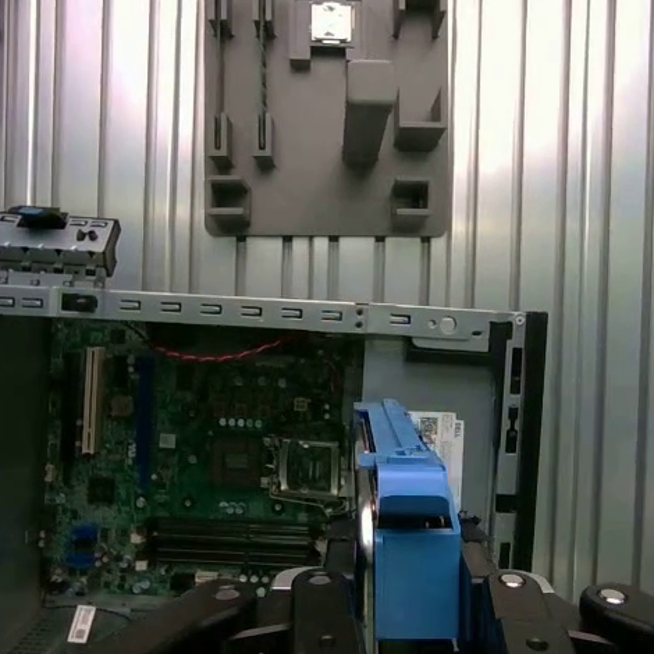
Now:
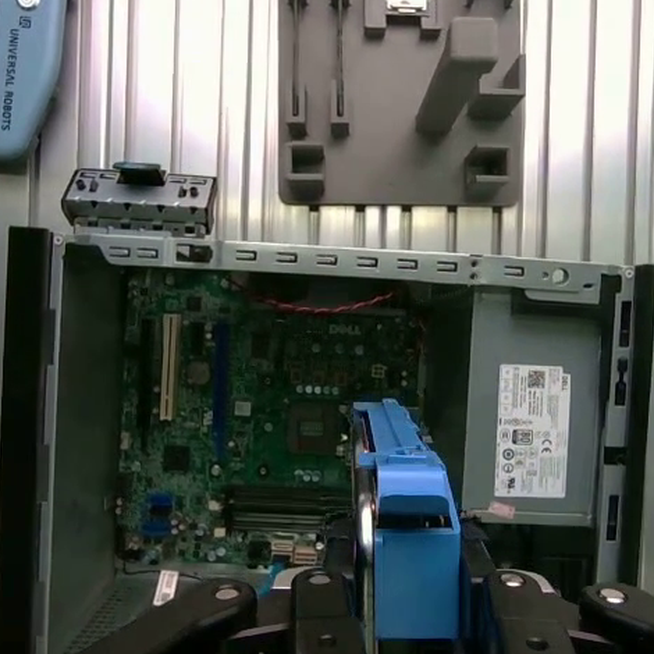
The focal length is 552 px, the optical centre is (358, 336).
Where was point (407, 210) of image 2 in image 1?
[334, 241]
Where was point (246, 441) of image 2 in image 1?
[171, 474]
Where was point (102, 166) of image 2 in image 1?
[23, 199]
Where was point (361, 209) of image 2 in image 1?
[288, 240]
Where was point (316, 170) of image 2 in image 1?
[238, 204]
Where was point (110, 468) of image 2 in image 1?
[34, 500]
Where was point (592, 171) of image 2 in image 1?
[521, 200]
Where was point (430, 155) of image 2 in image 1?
[358, 186]
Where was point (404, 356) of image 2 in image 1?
[328, 389]
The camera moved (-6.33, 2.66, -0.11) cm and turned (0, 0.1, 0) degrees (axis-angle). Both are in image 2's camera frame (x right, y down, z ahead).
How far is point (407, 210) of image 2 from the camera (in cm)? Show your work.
Same point in image 1: (334, 241)
Lens distortion: small
Without the rotation = (334, 241) rotated by (0, -0.1, 0) degrees = (333, 241)
Shift in x = 333 - 407 = -74 px
Pixels from centre = 333 - 358 = -25 px
Depth = (focal length · move right - pixels from centre · move ahead) / shift = (552 · (-6.33) - (-25) · (-0.11)) / (-74) = (-3494.16 - 2.75) / (-74) = -3496.91 / (-74) = 47.3 cm
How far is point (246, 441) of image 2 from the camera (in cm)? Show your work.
Same point in image 1: (171, 474)
Lens distortion: small
Without the rotation = (171, 474) rotated by (0, -0.1, 0) degrees = (170, 474)
Shift in x = 170 - 246 = -76 px
Pixels from centre = 170 - 358 = -188 px
Depth = (focal length · move right - pixels from centre · move ahead) / shift = (552 · (-6.33) - (-188) · (-0.11)) / (-76) = (-3494.16 - 20.68) / (-76) = -3514.84 / (-76) = 46.2 cm
